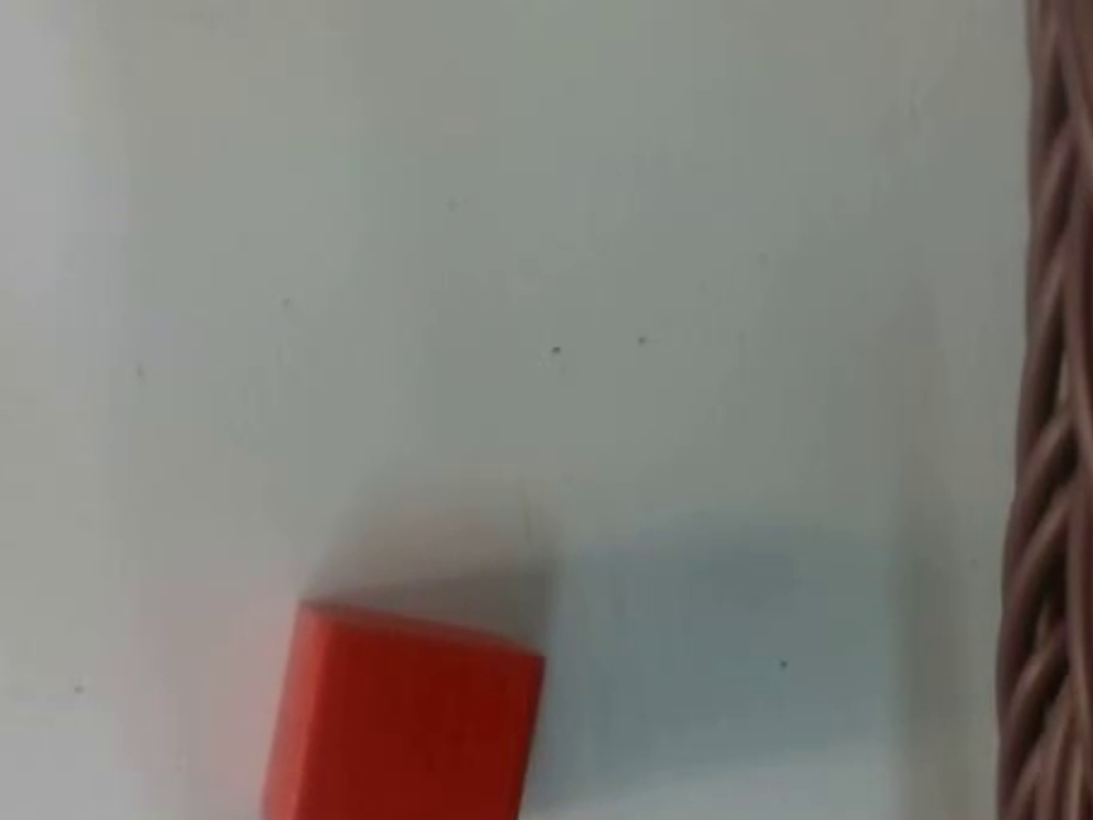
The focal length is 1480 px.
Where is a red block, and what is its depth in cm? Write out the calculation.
Location: (406, 712)
Edges: (279, 726), (525, 771)
Size in pixels = √((525 - 279)² + (771 - 726)²) = 250 px
Actual size ≈ 3.2 cm
Distance = focal length × actual size / size in pixels = 1480 × 3.2 / 250 = 18.9 cm
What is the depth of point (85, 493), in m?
0.191
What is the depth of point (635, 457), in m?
0.217
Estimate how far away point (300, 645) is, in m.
0.193
